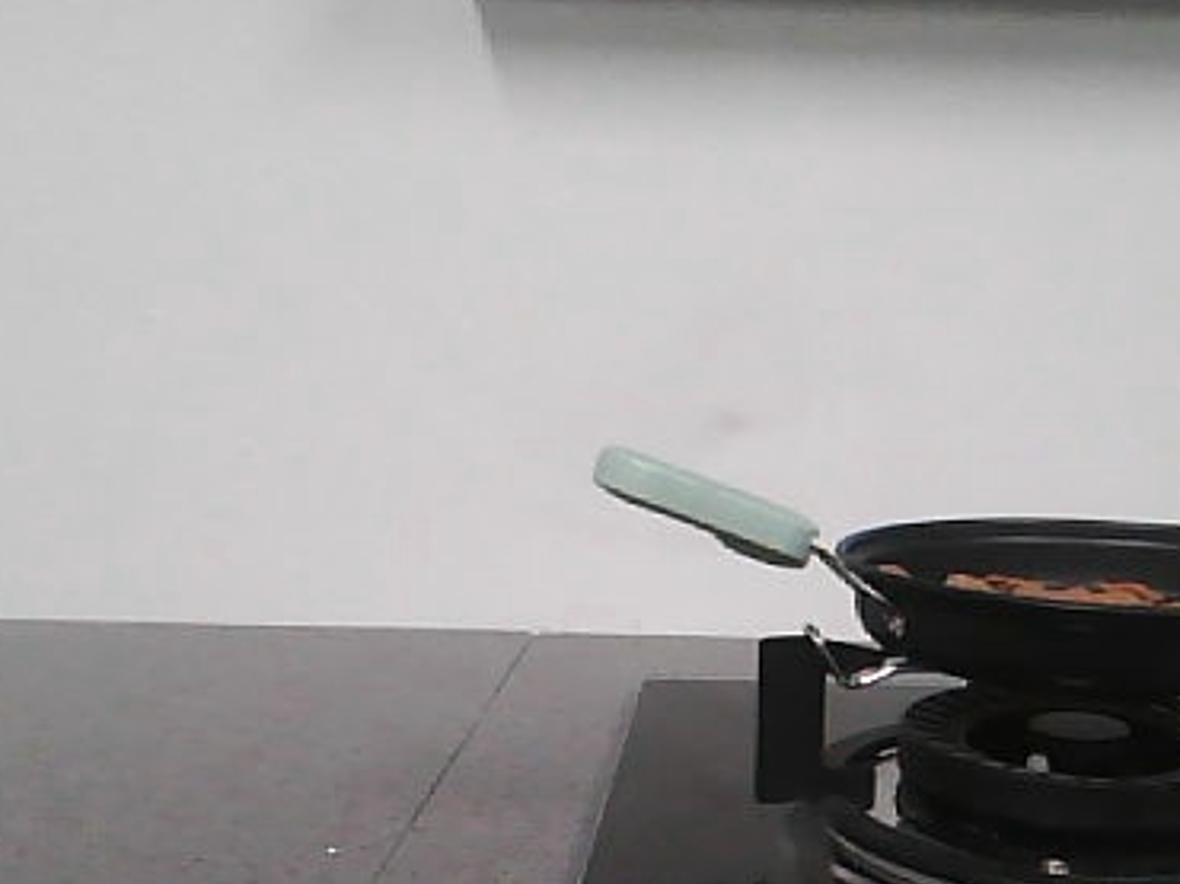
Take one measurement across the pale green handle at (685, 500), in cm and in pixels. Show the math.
True size ≈ 6.2 cm
Edges: (598, 466), (812, 549)
Size in pixels = √((812 − 598)² + (549 − 466)²) = 230 px
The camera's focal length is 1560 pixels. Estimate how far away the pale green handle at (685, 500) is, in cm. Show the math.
Depth = focal length × true size / size in pixels = 1560 × 6.2 / 230 = 42.1 cm
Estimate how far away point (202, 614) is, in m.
0.762
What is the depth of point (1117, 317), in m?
0.720
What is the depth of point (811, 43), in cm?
68.9
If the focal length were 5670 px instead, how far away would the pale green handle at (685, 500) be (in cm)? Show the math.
Depth = focal length × true size / size in pixels = 5670 × 6.2 / 230 = 152.8 cm
